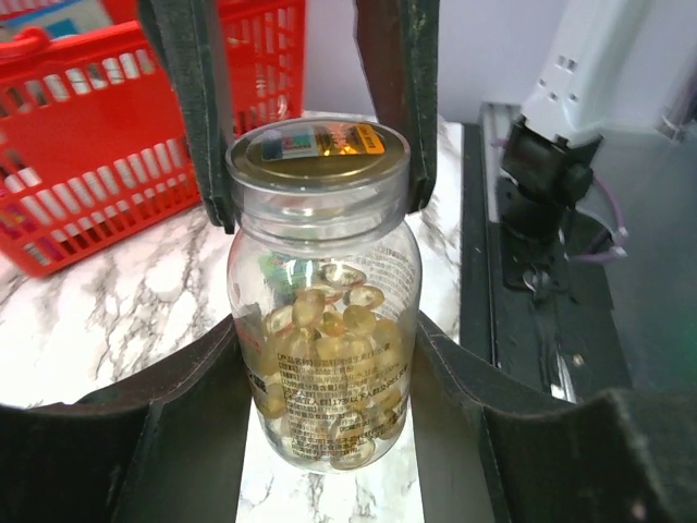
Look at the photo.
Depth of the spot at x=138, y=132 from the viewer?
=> Around 0.444 m.
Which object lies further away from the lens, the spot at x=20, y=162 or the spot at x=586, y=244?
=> The spot at x=586, y=244.
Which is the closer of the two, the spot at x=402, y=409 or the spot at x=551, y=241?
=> The spot at x=402, y=409.
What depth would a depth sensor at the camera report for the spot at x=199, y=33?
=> Around 0.078 m.
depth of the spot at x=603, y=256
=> Around 0.497 m.
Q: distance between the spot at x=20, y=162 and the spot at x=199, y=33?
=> Around 0.427 m.
